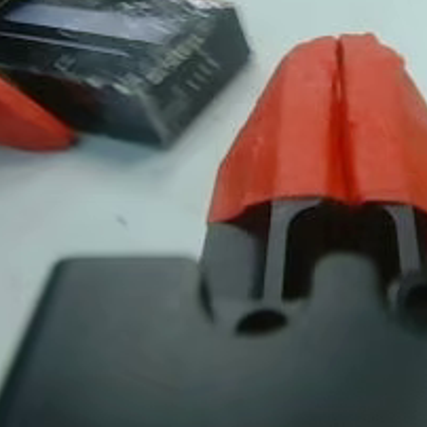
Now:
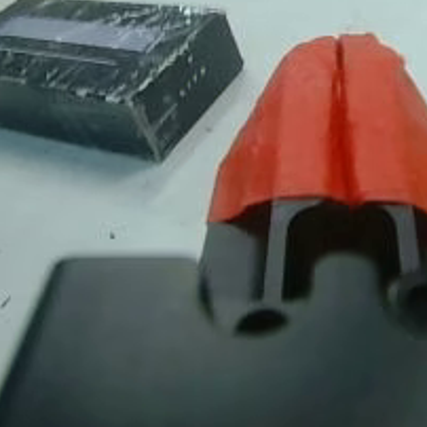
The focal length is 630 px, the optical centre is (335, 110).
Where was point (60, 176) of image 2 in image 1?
[69, 163]
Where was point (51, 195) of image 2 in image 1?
[60, 182]
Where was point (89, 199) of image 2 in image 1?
[98, 187]
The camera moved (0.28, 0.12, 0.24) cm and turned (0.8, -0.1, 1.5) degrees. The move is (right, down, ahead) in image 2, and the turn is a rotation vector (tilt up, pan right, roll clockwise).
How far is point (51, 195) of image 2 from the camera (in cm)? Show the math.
Same point in image 1: (60, 182)
Lens distortion: small
Without the rotation = (60, 182) rotated by (-0.8, 0.1, -1.5) degrees = (63, 198)
Disparity in x = 63 - 51 = 12 px
Pixels from centre = 63 - 335 = -272 px
Depth = (focal length * move right - pixels from centre * move ahead) / disparity = (630 * 0.28 - (-272) * 0.24) / 12 = (176.4 - (-65.28)) / 12 = 241.68 / 12 = 20.1 cm
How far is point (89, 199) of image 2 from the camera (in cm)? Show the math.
Same point in image 1: (98, 187)
Lens distortion: small
Without the rotation = (98, 187) rotated by (-0.8, 0.1, -1.5) degrees = (101, 202)
Disparity in x = 101 - 89 = 12 px
Pixels from centre = 101 - 335 = -234 px
Depth = (focal length * move right - pixels from centre * move ahead) / disparity = (630 * 0.28 - (-234) * 0.24) / 12 = (176.4 - (-56.16)) / 12 = 232.56 / 12 = 19.4 cm
